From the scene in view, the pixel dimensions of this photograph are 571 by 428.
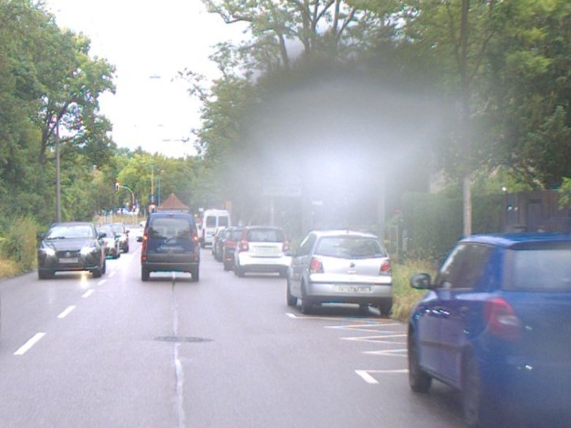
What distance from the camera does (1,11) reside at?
64246mm

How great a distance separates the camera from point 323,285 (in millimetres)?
22796

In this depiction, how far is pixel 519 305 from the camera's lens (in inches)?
380

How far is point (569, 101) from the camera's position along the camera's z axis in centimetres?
3252

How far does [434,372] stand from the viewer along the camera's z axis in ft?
39.5

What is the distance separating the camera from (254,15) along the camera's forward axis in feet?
168

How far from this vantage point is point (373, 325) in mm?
20236

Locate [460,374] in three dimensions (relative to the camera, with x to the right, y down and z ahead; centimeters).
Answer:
(144, 126, 1072)

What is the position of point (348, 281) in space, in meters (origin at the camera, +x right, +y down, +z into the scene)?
(1.10, 1.13, 22.64)

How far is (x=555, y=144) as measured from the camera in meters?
30.0

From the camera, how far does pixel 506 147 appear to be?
33.4 metres

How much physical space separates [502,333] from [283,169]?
170 feet

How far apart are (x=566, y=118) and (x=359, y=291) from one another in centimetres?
986

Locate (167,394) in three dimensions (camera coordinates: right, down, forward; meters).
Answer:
(-1.06, 1.55, 11.50)
